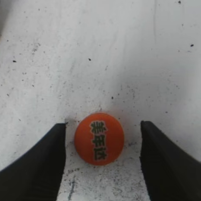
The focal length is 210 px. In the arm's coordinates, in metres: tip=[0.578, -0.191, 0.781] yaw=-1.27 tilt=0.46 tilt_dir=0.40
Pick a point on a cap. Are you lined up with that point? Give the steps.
Cap: pixel (99, 138)
Spot straight below the gripper: (103, 139)
Error right in the image ≈ -0.003 m
Error up in the image ≈ 0.002 m
Image right, in the arm's axes = (cos(yaw), sin(yaw)) = (cos(-1.27), sin(-1.27)) = (0.296, -0.955)
Image up, in the arm's axes = (-sin(yaw), cos(yaw)) = (0.955, 0.296)
Move = error right × image right + error up × image up = -0.003 × (0.296, -0.955) + 0.002 × (0.955, 0.296) = (0.001, 0.003) m
Goal = tip + move = (0.578, -0.191) + (0.001, 0.003) = (0.579, -0.188) m
Distance to move = √(0.001² + 0.003²) = 0.003 m
Lined up (within 0.02 m)? 0.003 < 0.02, so yes
